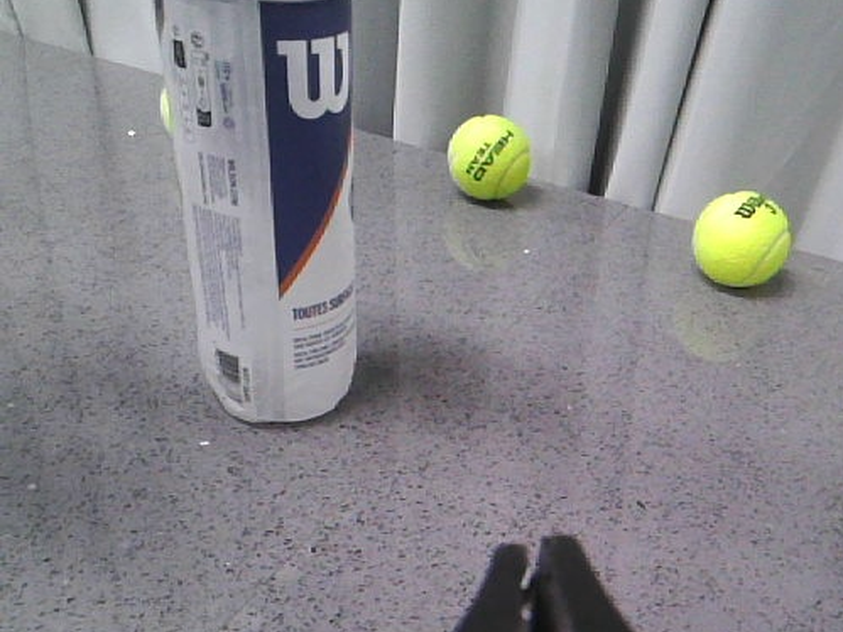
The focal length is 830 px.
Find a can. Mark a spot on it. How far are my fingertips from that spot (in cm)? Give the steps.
Where the fingertips would meet: pixel (556, 604), depth: about 11.7 cm
Can: pixel (257, 61), depth: about 30.4 cm
Forward = object depth - fingertip depth = 30.4 - 11.7 = 18.7 cm
Right of the fingertips: about -10.4 cm
Down from the fingertips: about -14.6 cm
Distance = sqrt(forward^2 + right^2 + down^2) = sqrt(18.7^2 + (-10.4)^2 + (-14.6)^2) = 25.9 cm
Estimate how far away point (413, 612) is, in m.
0.330
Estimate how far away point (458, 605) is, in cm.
33.6
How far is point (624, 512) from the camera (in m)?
0.393
